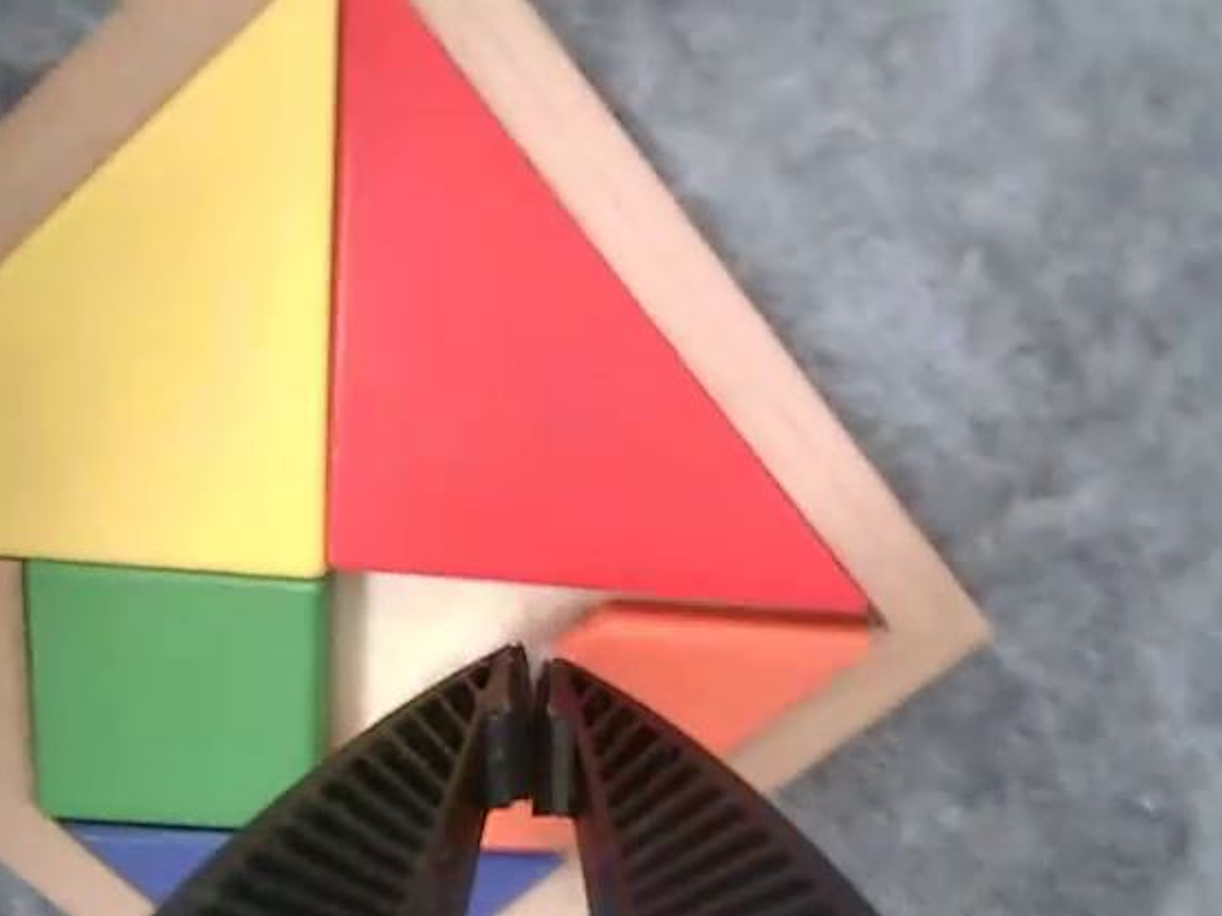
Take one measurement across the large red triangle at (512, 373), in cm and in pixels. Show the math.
Physical span ≈ 4.5 cm
Opposite edges: (329, 515), (624, 288)
Span in the image = √((624 - 329)² + (515 - 288)²) = 372 px
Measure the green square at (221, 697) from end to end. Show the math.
Physical span ≈ 3.6 cm
Opposite edges: (31, 689), (324, 702)
Span in the image = √((324 - 31)² + (702 - 689)²) = 293 px
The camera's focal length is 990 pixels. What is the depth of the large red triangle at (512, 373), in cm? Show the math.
Distance from the camera = focal length · physical span / span in the image = 990 · 4.5 / 372 = 12.0 cm
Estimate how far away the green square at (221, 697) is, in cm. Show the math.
Distance from the camera = focal length · physical span / span in the image = 990 · 3.6 / 293 = 12.2 cm
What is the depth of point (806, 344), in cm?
12.6
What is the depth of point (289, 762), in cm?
12.9
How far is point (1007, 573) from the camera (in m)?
0.136
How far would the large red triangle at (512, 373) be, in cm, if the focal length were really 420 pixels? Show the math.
Distance from the camera = focal length · physical span / span in the image = 420 · 4.5 / 372 = 5.1 cm
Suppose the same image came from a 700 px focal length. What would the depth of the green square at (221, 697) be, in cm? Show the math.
Distance from the camera = focal length · physical span / span in the image = 700 · 3.6 / 293 = 8.6 cm
